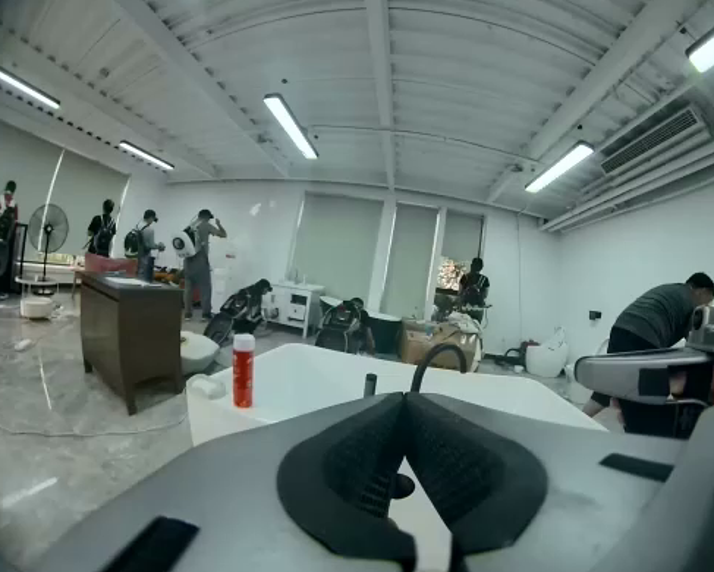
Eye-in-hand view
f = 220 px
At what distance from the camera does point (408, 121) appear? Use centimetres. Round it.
About 346 cm.
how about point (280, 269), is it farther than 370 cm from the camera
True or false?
True.
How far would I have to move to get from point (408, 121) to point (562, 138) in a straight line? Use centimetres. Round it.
About 282 cm.
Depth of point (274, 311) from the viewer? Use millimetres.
About 5433 mm.
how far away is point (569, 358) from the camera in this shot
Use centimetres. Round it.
About 389 cm.
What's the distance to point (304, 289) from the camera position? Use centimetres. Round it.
About 525 cm.
